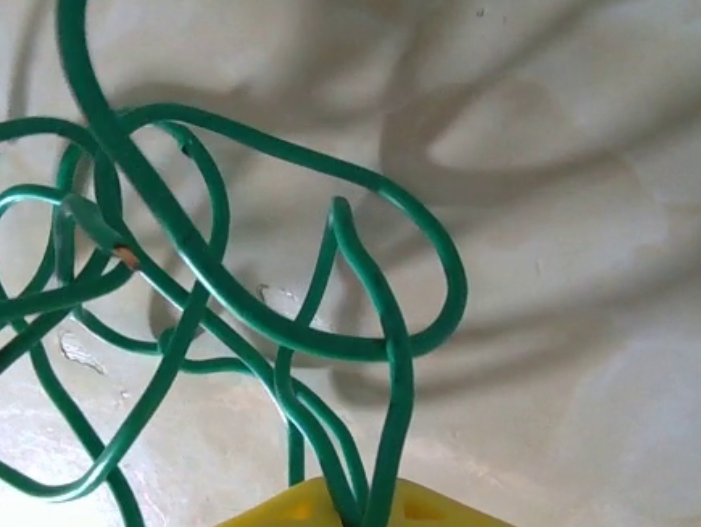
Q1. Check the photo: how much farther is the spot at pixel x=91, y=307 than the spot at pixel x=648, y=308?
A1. 0.037 metres

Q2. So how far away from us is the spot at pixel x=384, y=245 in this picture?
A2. 0.106 metres

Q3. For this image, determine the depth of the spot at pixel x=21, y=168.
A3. 0.130 metres

